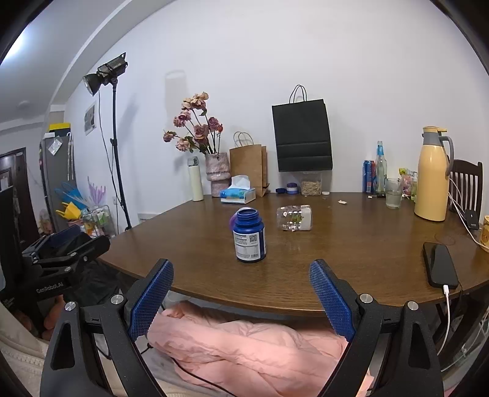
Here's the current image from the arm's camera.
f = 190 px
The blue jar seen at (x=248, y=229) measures 6.0 centimetres across.
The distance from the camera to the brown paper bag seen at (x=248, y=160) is 95.0 centimetres.
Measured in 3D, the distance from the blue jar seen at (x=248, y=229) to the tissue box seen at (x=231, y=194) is 50.3 centimetres.
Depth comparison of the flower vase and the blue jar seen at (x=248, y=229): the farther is the flower vase.
